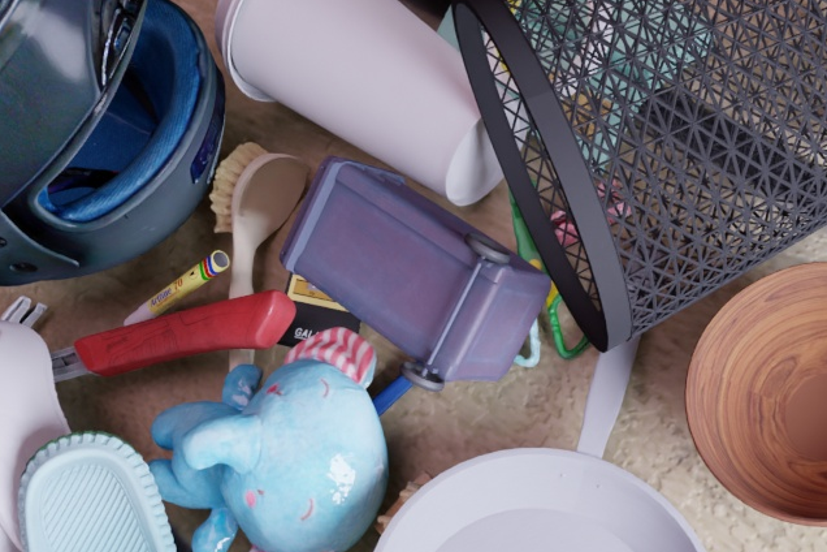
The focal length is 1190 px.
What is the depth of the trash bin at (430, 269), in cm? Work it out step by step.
Edge pixels: (301, 202), (520, 349)
Real size parallel to the image plane ≈ 16.8 cm
Size in the image = √((520 - 301)² + (349 - 202)²) = 264 px
Distance from the camera = focal length × real size / size in the image = 1190 × 16.8 / 264 = 75.7 cm
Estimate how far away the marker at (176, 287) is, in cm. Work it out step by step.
Edge pixels: (128, 325), (225, 252)
Real size parallel to the image plane ≈ 9.0 cm
Size in the image = √((225 - 128)² + (325 - 252)²) = 121 px
Distance from the camera = focal length × real size / size in the image = 1190 × 9.0 / 121 = 88.5 cm
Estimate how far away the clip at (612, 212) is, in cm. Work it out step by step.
Edge pixels: (554, 230), (622, 195)
Real size parallel to the image plane ≈ 5.1 cm
Size in the image = √((622 - 554)² + (230 - 195)²) = 76 px
Distance from the camera = focal length × real size / size in the image = 1190 × 5.1 / 76 = 79.9 cm
